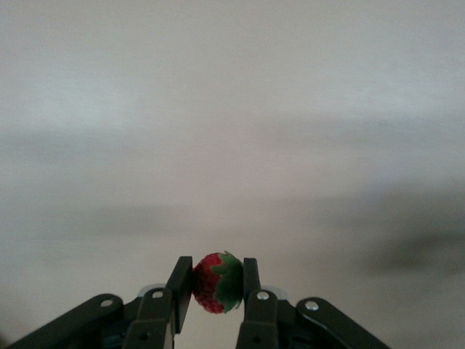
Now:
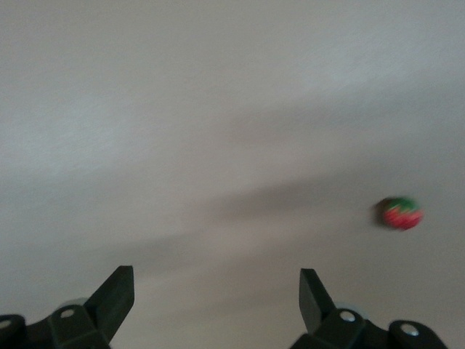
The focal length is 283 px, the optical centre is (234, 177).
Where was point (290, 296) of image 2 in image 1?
[200, 314]
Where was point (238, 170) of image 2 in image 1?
[169, 195]
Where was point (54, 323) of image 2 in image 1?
on the gripper
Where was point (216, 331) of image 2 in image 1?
hidden
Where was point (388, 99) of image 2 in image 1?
[318, 158]
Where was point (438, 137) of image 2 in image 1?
[360, 200]
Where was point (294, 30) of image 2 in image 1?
[239, 80]
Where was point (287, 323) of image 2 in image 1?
[194, 338]
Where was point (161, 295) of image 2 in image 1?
[84, 289]
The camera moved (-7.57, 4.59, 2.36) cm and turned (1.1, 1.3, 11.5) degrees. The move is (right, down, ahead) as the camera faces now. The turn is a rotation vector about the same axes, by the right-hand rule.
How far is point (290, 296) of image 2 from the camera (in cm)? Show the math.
Same point in image 1: (200, 314)
Lens distortion: small
Without the rotation = (200, 314) rotated by (-1.1, -1.3, -11.5) degrees = (222, 326)
Shift in x = 222 - 290 = -68 px
Pixels from centre = 222 - 234 = -12 px
Depth = (focal length · move right - pixels from centre · move ahead) / shift = (283 · (-7.57) - (-12) · 2.36) / (-68) = (-2142.31 - (-28.32)) / (-68) = -2113.99 / (-68) = 31.1 cm
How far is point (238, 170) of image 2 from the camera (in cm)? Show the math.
Same point in image 1: (169, 195)
Lens distortion: small
Without the rotation = (169, 195) rotated by (-1.1, -1.3, -11.5) degrees = (168, 214)
Shift in x = 168 - 238 = -70 px
Pixels from centre = 168 - 234 = -66 px
Depth = (focal length · move right - pixels from centre · move ahead) / shift = (283 · (-7.57) - (-66) · 2.36) / (-70) = (-2142.31 - (-155.76)) / (-70) = -1986.55 / (-70) = 28.4 cm
